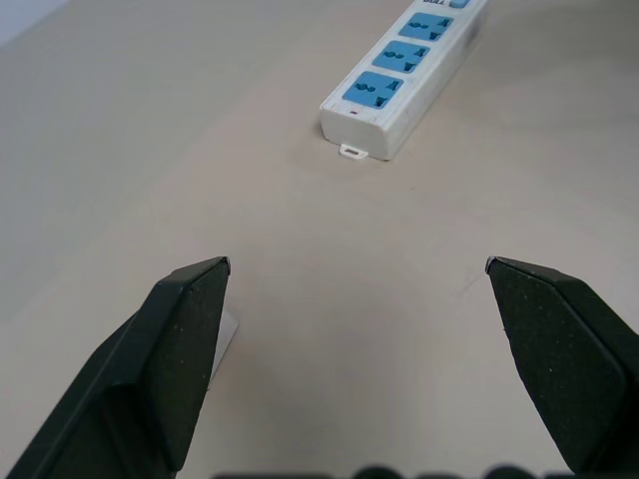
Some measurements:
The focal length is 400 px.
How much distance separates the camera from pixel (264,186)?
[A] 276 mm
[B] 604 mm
[A] 276 mm
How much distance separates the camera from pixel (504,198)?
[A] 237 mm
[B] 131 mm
[A] 237 mm
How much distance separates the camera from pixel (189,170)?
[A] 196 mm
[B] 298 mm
[B] 298 mm
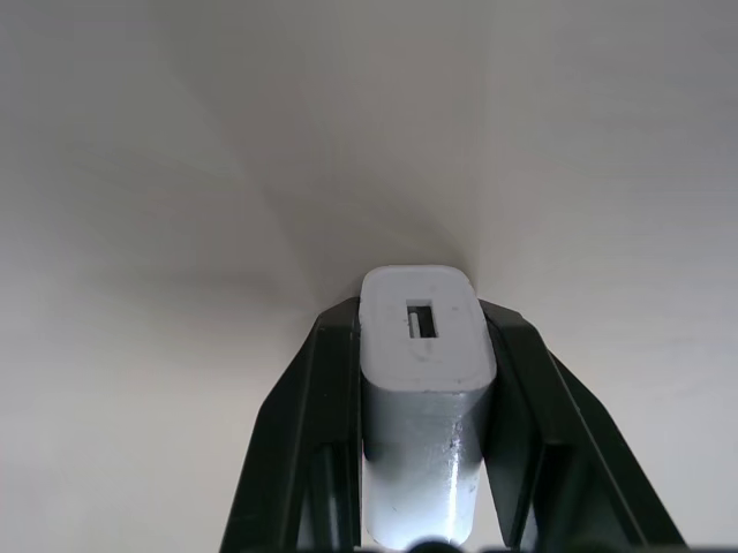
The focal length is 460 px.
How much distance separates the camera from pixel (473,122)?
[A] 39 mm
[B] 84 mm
[B] 84 mm
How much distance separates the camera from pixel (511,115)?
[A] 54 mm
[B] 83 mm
[B] 83 mm
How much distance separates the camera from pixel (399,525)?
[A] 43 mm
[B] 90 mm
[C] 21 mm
[B] 90 mm
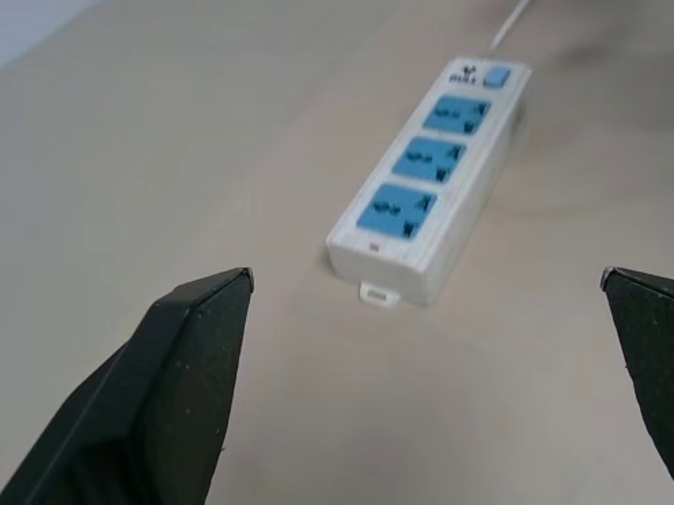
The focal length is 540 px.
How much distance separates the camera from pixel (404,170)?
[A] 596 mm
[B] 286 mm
[B] 286 mm
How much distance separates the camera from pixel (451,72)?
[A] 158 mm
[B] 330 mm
[B] 330 mm
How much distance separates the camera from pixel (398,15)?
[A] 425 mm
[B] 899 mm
[A] 425 mm
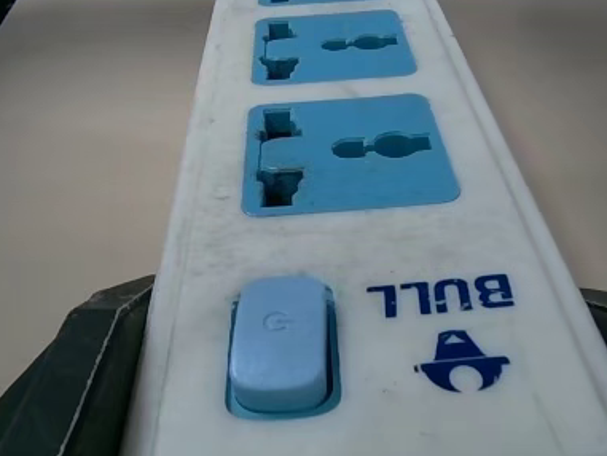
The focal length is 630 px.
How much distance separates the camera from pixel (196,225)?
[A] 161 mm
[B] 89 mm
[B] 89 mm
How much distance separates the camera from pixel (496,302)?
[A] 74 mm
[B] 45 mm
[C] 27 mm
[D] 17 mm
[A] 74 mm
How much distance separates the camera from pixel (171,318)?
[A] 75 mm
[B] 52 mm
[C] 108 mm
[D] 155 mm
[A] 75 mm
